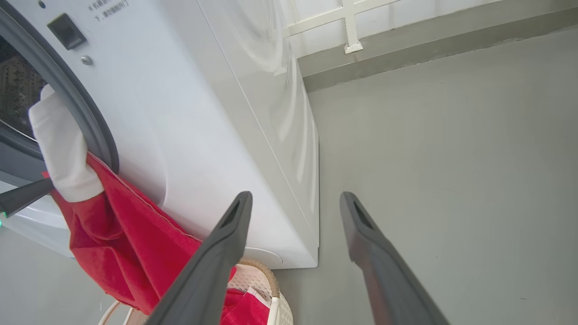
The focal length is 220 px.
**Question:** closer to camera: the point at x=390, y=187 or the point at x=158, y=48?
**Answer:** the point at x=158, y=48

**Question:** Find which of the point at x=533, y=194 and the point at x=129, y=279 lies farther from the camera.
**Answer:** the point at x=533, y=194

**Question:** I want to know how far the point at x=89, y=197 is from the point at x=390, y=187. (Unit: inches)
**Answer:** 22.8 in

**Question:** If you stretched a string from the point at x=252, y=136 straight to the point at x=158, y=48, how long would it be in inches?
**Answer:** 4.4 in

**Question:** What distance separates the point at x=252, y=136 from the camera in inches?
**Answer:** 9.6 in

